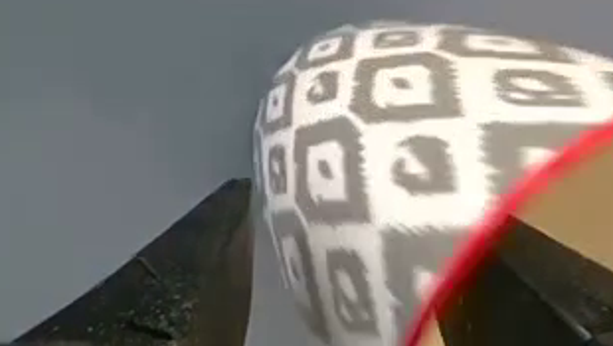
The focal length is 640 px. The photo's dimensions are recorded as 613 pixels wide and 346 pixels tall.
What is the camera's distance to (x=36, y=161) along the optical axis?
0.169m

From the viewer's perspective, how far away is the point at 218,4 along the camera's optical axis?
0.174 meters

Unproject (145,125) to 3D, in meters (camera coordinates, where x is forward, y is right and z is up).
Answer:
(0.178, -0.045, 0.013)

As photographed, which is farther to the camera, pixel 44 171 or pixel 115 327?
pixel 44 171

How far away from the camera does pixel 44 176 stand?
0.172 m

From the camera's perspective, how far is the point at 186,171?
188mm

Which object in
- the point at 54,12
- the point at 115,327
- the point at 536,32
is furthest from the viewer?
the point at 536,32

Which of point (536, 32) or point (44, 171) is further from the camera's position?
point (536, 32)

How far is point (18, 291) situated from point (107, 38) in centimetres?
7.4

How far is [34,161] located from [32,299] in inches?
1.61

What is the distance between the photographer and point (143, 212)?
0.187 metres

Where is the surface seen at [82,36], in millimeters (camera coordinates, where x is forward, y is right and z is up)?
(163, -58, 35)

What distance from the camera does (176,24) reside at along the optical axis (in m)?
0.172

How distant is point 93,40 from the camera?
0.164 metres

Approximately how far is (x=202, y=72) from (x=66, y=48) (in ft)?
0.121

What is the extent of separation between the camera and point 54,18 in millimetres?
158

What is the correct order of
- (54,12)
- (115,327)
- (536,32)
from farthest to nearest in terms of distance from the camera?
(536,32)
(54,12)
(115,327)

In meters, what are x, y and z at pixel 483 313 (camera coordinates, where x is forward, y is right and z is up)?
(0.085, 0.023, -0.018)

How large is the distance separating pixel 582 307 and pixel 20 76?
14.2cm

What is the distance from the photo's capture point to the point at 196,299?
6.6 centimetres

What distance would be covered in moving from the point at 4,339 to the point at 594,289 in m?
0.166
